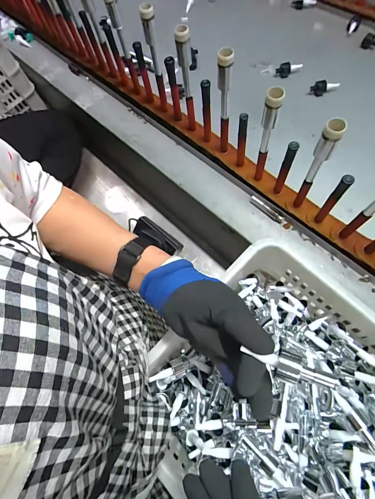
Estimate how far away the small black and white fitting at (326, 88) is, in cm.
69.4
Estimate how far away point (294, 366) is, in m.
0.246
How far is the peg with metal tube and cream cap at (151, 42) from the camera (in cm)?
58.2
